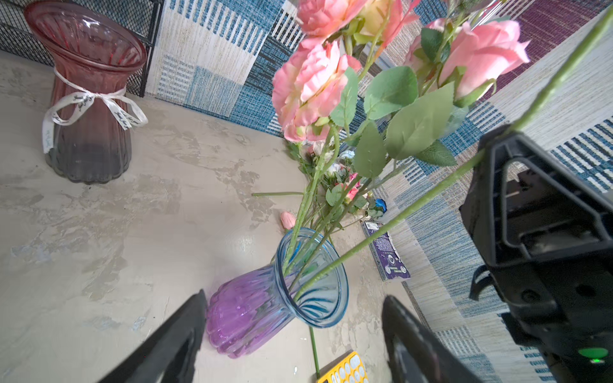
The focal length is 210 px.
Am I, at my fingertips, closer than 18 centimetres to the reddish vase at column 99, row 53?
nope

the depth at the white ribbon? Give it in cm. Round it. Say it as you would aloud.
twenty-five centimetres

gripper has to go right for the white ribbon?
nope

